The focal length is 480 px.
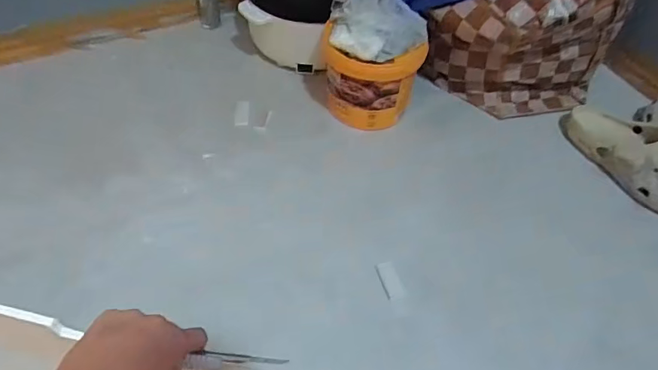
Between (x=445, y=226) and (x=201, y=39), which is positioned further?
(x=201, y=39)

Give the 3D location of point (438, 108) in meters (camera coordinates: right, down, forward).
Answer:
(0.207, -0.146, 0.910)

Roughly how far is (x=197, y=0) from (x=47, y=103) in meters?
0.369

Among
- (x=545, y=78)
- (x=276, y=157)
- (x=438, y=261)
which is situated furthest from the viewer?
(x=545, y=78)

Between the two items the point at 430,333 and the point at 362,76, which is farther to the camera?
the point at 362,76

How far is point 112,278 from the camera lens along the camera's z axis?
0.695 m

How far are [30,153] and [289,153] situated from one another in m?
0.446

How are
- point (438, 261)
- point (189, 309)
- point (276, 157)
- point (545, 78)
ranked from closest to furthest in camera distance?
point (189, 309) → point (438, 261) → point (276, 157) → point (545, 78)

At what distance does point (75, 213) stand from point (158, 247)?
6.25 inches

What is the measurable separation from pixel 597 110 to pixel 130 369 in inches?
37.70

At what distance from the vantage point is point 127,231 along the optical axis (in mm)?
755

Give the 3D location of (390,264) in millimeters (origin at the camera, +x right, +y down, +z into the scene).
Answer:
(93, 122, 730)

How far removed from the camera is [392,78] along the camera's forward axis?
797 mm

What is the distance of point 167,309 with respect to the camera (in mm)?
667

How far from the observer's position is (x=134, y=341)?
38.8 cm

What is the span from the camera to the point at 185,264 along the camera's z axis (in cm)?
71.8

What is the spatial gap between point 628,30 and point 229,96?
32.75 inches

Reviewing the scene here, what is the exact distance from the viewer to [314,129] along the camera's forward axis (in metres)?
0.857

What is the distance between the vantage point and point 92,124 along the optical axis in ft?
2.863

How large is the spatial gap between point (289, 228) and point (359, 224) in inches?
4.30

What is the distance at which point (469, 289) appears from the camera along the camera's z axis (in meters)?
0.727

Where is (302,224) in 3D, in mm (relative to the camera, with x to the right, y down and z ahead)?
(-41, 62, 754)

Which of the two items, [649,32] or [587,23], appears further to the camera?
[649,32]
